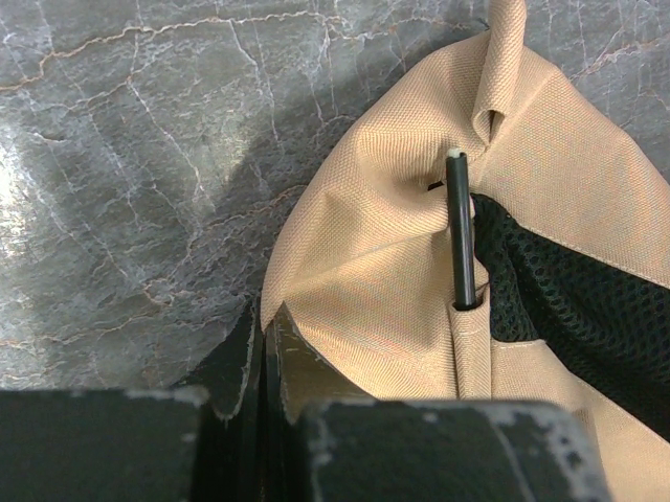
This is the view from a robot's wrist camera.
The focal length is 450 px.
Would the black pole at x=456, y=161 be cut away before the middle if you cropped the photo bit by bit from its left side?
no
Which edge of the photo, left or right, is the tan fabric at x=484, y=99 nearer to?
right
